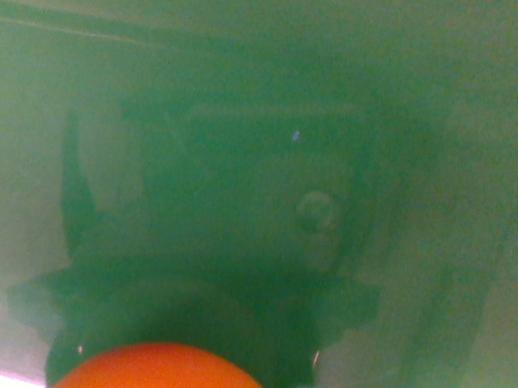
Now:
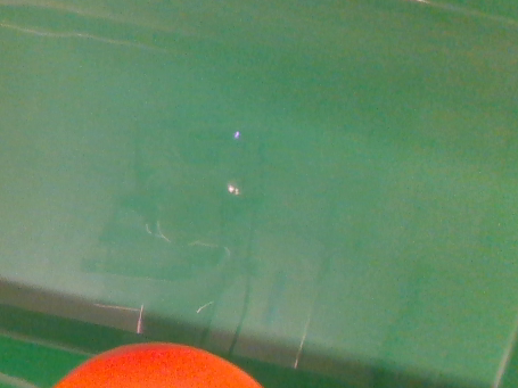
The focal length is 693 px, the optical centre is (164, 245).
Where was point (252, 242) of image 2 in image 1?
[351, 347]
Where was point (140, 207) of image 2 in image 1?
[89, 263]
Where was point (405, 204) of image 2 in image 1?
out of view
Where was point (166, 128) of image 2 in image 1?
[150, 74]
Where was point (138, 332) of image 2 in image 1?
out of view
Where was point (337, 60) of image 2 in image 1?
out of view
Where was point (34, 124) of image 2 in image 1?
out of view
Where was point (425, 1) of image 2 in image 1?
out of view
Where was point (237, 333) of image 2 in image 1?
out of view
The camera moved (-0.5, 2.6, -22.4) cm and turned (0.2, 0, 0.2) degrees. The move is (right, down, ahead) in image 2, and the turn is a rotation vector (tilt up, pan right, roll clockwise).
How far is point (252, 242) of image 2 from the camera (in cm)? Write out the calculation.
Match in image 1: (351, 347)
Lens distortion: small
Corrected for the turn = (351, 347) rotated by (-0.2, 0, -0.2) degrees = (351, 349)
Disparity in y = 349 − 242 = 107 px
Pixels from centre = 349 − 245 = 104 px
Depth = (focal length × move down − pixels from centre × move ahead) / disparity = (693 × 2.6 − 104 × (-22.4)) / 107 = (1801.8 − (-2329.6)) / 107 = 4131.4 / 107 = 38.6 cm
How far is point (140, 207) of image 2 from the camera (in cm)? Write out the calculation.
Match in image 1: (89, 263)
Lens distortion: small
Corrected for the turn = (89, 263) rotated by (-0.2, 0, -0.2) degrees = (89, 266)
Disparity in y = 266 − 207 = 59 px
Pixels from centre = 266 − 245 = 21 px
Depth = (focal length × move down − pixels from centre × move ahead) / disparity = (693 × 2.6 − 21 × (-22.4)) / 59 = (1801.8 − (-470.4)) / 59 = 2272.2 / 59 = 38.5 cm
